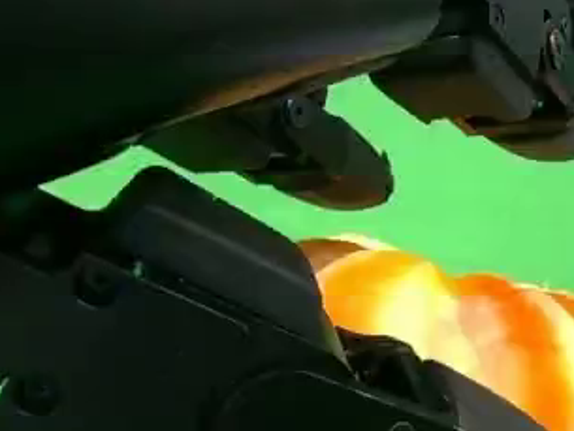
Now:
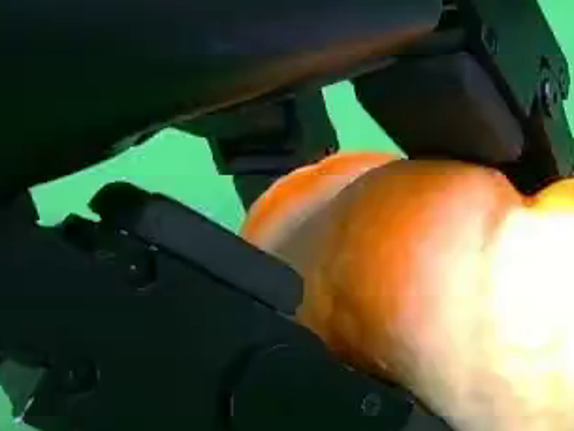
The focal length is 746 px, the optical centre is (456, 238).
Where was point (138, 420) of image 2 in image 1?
on the gripper
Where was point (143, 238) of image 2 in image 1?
on the gripper
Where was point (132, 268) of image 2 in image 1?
on the gripper
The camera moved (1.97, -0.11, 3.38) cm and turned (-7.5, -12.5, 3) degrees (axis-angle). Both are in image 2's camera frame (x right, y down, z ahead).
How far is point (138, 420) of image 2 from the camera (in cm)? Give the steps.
In image 1: it moves with the camera, so can't triangulate
Depth by eye: about 8.2 cm
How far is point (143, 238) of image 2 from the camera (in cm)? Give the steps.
In image 1: it moves with the camera, so can't triangulate
Depth by eye: about 8.3 cm
